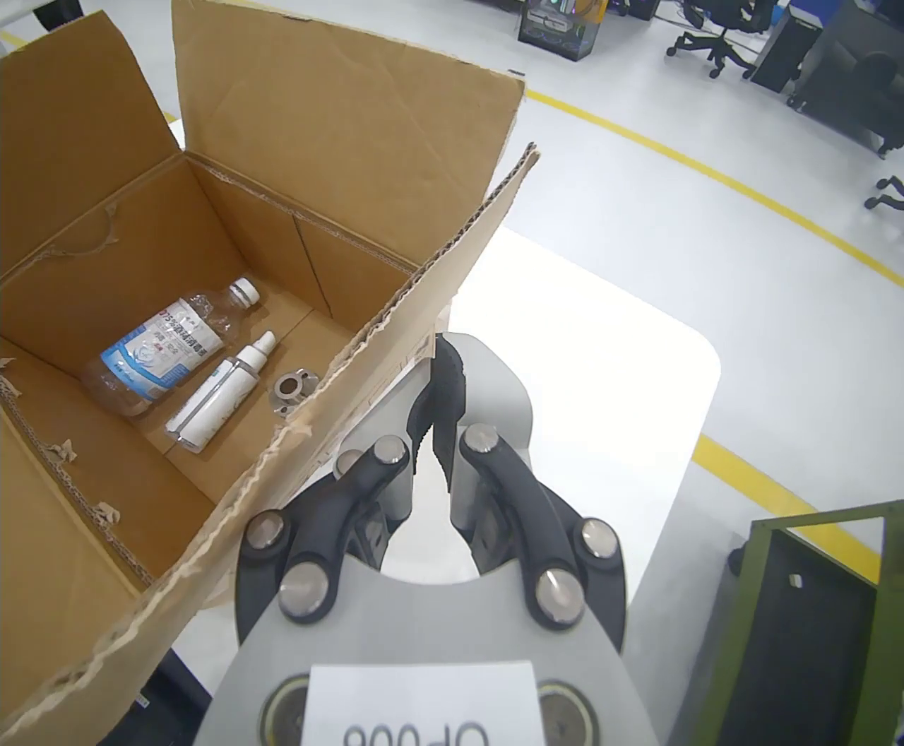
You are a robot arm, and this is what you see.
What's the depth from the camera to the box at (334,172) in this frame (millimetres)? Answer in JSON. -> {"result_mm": 242}
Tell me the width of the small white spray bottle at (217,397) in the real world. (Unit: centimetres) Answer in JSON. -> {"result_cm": 3.9}
